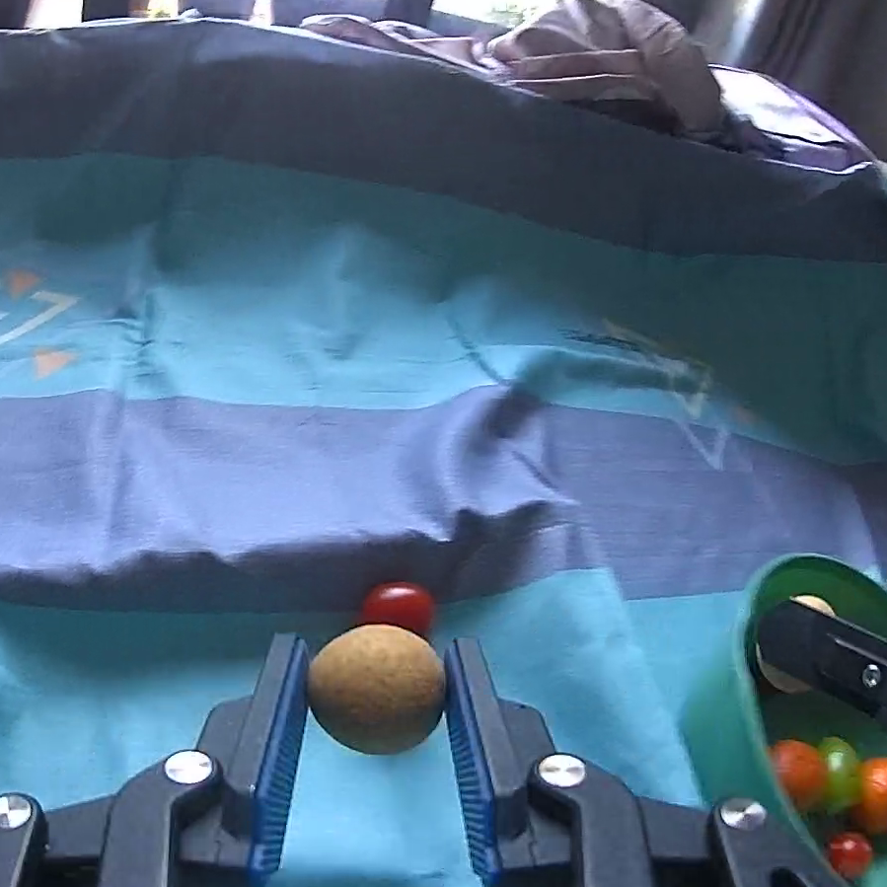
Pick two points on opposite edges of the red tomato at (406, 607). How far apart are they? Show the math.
Physical size ~ 3.1 cm
Opposite edges: (364, 599), (434, 613)
Apparent size = sqrt((434 - 364)**2 + (613 - 599)**2) = 71 px
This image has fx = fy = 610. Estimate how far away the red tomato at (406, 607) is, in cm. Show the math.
Distance from the camera = focal length * physical size / apparent size = 610 * 3.1 / 71 = 26.6 cm
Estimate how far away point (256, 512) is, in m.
0.278
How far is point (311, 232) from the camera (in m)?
0.452
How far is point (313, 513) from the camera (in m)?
0.283
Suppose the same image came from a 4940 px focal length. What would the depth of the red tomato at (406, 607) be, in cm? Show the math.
Distance from the camera = focal length * physical size / apparent size = 4940 * 3.1 / 71 = 215.7 cm
